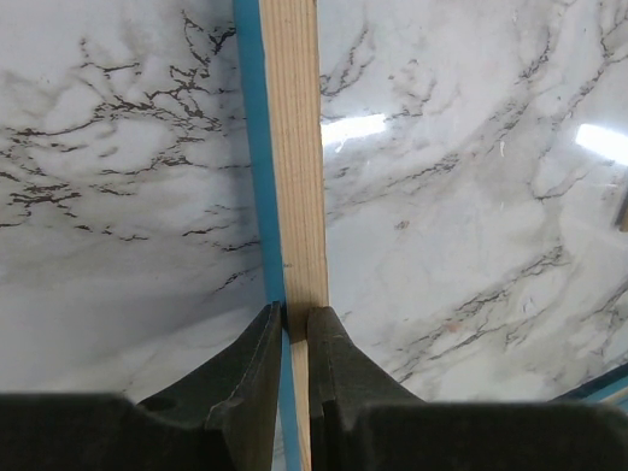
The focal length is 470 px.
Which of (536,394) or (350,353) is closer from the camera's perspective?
(350,353)

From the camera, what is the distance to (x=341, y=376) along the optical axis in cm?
8.7

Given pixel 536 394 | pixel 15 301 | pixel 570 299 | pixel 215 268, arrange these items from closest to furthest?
pixel 15 301 < pixel 215 268 < pixel 570 299 < pixel 536 394

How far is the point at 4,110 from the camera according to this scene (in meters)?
0.109

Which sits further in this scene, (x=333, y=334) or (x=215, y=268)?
(x=215, y=268)

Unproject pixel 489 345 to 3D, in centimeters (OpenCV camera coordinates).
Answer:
(8.9, 5.6, 23.6)

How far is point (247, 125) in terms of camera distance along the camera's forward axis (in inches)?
5.28

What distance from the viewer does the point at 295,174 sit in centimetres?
12.6

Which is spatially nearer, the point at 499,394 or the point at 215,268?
the point at 215,268

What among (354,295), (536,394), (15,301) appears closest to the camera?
(15,301)

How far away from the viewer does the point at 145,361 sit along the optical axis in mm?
151

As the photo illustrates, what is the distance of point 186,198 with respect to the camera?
0.447 ft

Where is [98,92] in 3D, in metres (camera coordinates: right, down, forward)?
(-0.052, -0.035, 0.116)

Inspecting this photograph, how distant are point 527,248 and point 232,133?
0.497 ft

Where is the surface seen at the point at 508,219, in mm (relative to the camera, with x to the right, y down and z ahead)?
(84, -7, 203)

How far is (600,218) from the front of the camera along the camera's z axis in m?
0.235

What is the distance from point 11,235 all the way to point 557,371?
11.41 inches

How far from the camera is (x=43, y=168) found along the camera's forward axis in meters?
0.117

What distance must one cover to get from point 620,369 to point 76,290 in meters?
0.347

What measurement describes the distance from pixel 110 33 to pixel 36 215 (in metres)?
0.049

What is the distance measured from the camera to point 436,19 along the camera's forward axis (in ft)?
0.491

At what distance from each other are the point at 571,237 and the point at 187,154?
0.627 ft

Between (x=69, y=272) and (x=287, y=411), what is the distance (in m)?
0.090
